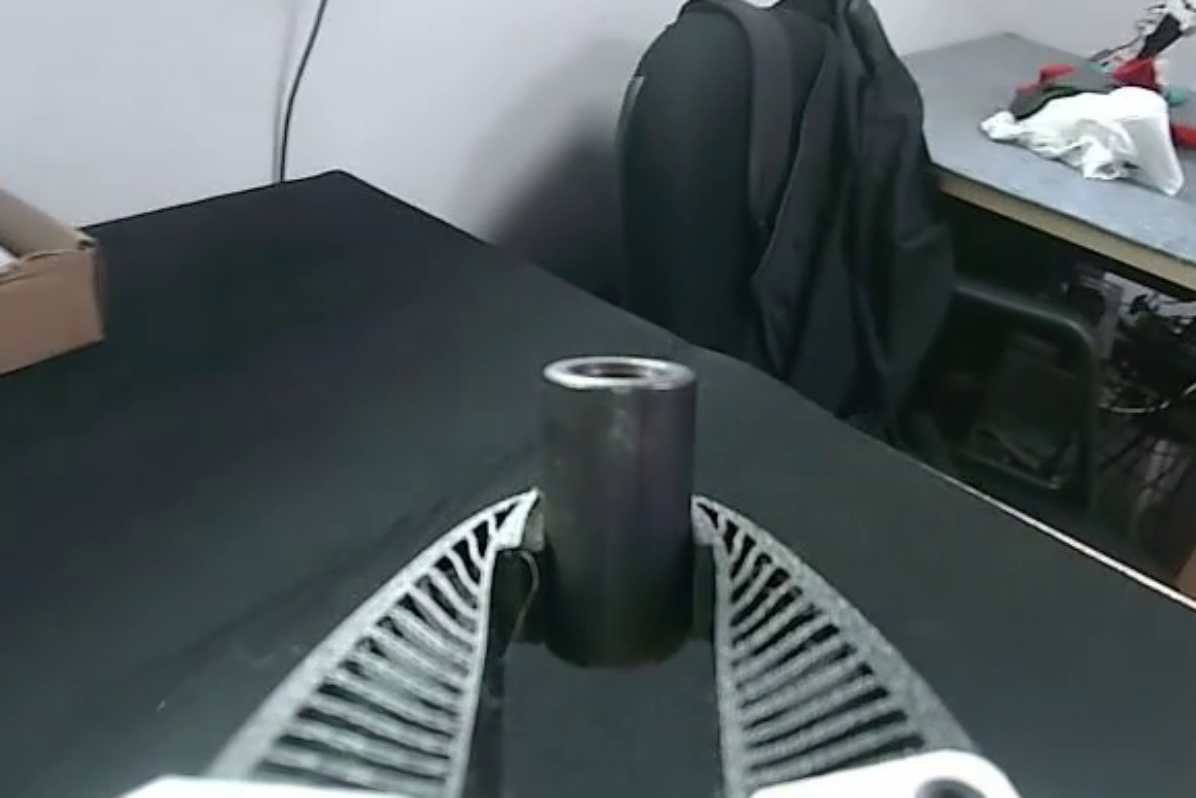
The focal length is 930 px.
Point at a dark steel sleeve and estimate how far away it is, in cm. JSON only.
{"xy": [615, 413], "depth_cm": 11.6}
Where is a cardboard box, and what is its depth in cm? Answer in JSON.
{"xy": [48, 273], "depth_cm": 40.1}
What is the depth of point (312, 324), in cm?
48.9
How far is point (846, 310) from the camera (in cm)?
93.9
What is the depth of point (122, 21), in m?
0.496
